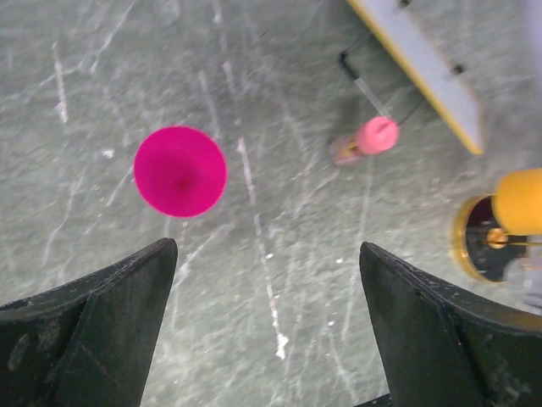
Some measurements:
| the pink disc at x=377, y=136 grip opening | 5.1 cm. |
